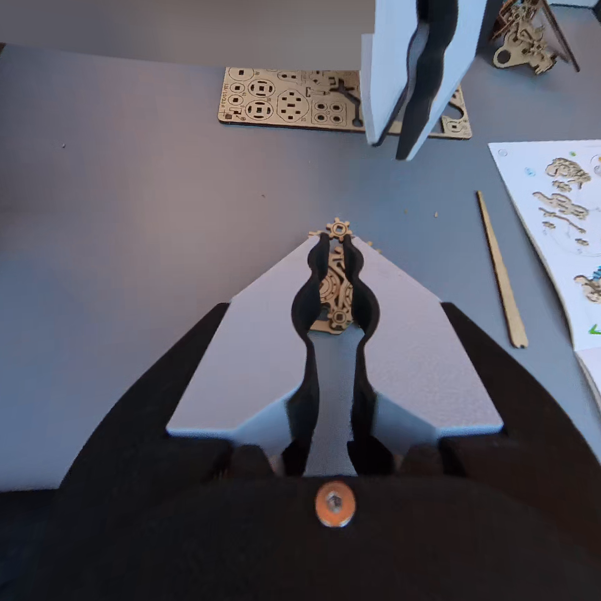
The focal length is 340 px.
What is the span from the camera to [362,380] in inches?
2.93

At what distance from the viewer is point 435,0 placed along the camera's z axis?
14.3 cm

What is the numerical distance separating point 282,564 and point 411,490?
2.0 cm

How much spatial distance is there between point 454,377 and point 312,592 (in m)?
0.046

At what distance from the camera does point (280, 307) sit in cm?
9.6

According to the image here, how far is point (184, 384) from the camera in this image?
78 mm

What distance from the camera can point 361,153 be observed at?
22.1cm

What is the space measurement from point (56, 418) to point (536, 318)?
24.6 cm

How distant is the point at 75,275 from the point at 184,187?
2.94 inches

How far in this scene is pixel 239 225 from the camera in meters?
0.203

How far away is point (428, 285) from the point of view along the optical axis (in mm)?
190

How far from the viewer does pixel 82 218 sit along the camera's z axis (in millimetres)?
205

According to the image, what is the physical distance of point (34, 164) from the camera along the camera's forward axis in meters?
0.217

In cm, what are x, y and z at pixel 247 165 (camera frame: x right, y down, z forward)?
(-3.3, -8.8, 21.8)

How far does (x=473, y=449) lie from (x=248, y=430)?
1.63 inches

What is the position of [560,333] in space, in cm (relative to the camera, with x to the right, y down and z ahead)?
(14.9, 1.8, 18.0)

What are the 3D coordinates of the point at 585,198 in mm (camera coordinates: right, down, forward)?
(198, -71, 207)

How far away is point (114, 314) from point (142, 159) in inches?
3.93
